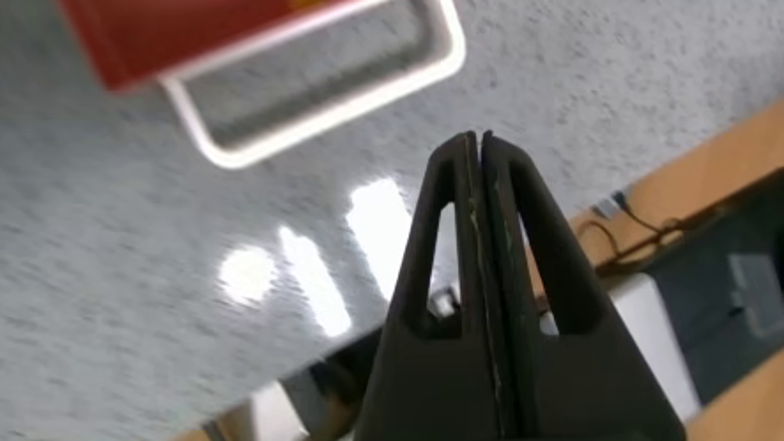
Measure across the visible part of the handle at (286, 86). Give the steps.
True span ~ 14.8 cm
Edge pixels: (186, 127), (457, 18)
Span in the image = sqrt((457 - 186)**2 + (127 - 18)**2) = 292 px
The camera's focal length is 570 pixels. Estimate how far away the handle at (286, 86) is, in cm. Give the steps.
Depth = focal length * true span / span in the image = 570 * 14.8 / 292 = 28.9 cm
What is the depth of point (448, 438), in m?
0.068
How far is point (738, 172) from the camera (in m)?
1.552
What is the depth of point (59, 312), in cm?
28.9
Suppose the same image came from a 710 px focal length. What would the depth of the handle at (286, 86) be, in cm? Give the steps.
Depth = focal length * true span / span in the image = 710 * 14.8 / 292 = 36.0 cm
